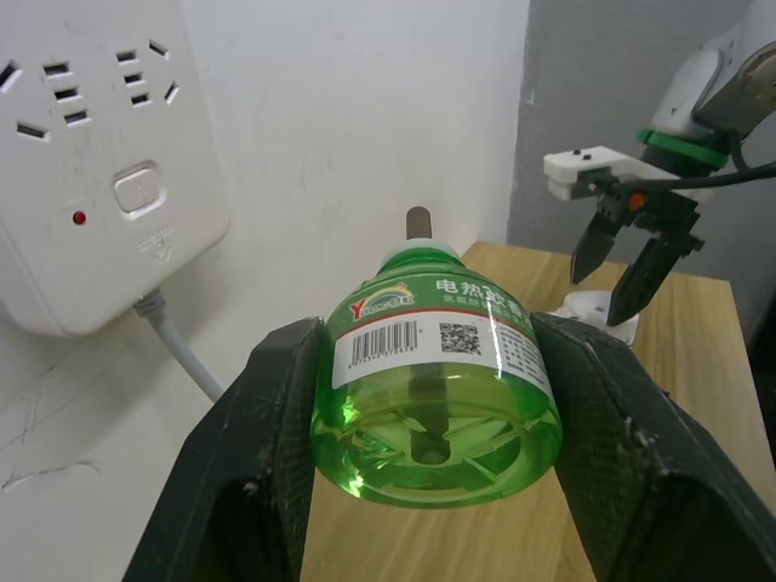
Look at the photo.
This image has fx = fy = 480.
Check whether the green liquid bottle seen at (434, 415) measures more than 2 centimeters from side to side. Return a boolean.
true

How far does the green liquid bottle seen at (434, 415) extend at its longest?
57 millimeters

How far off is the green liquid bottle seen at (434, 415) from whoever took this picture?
73 millimeters

